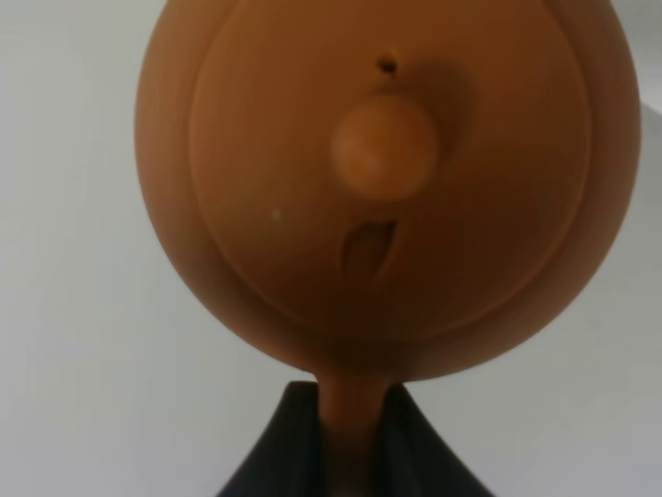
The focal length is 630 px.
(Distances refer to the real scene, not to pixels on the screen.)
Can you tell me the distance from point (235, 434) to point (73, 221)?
123 mm

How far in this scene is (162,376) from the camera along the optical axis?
11.37 inches

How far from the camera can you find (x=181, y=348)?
283mm

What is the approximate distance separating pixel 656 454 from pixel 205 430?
212mm

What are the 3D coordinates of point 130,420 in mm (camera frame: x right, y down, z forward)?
(-94, 83, 297)

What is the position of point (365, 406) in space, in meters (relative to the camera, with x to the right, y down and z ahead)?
(0.005, 0.025, 0.099)

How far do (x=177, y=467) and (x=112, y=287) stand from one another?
0.320ft

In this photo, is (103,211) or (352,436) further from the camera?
(103,211)

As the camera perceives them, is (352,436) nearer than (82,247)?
Yes

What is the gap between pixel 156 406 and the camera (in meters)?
0.295

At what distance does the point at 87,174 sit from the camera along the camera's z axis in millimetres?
250

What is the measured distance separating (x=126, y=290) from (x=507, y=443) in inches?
7.44

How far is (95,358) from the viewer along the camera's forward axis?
0.284 metres

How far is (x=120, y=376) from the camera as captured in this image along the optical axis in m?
0.288

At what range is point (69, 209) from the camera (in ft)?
0.840

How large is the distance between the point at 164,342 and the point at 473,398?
14.4 centimetres

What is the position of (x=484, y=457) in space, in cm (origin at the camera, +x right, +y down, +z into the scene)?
(7.4, 10.3, 30.6)

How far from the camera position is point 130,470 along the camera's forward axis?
305 millimetres

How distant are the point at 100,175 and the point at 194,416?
4.76 inches

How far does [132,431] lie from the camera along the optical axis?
299 millimetres
